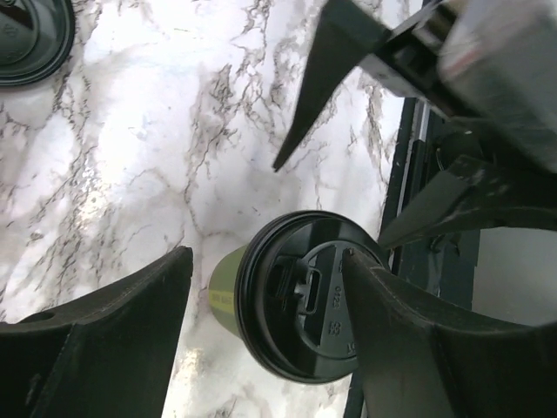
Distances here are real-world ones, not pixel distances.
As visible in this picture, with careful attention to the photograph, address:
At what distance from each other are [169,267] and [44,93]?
197mm

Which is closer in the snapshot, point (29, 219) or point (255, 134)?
point (29, 219)

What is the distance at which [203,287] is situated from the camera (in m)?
0.26

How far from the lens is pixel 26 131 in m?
0.23

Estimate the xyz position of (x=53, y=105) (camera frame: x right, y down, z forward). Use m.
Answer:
(-0.159, -0.075, 0.235)

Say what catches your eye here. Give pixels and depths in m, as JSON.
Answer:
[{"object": "takeout coffee", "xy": [299, 296], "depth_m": 0.161}]

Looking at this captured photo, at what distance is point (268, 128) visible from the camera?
1.042ft

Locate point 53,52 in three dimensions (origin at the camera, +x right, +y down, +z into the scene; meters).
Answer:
(-0.156, -0.110, 0.231)

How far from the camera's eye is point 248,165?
30.0cm

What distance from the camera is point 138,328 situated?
0.10m

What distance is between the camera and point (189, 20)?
299 millimetres

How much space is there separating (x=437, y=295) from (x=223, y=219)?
0.26m

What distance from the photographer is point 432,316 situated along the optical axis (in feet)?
0.25

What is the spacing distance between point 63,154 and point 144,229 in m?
0.07

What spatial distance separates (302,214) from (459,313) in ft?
0.35

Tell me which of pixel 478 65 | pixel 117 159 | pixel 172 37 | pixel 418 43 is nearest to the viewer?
pixel 478 65

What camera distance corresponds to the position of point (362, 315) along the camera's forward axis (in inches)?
4.63

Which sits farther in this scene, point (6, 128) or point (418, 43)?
point (6, 128)
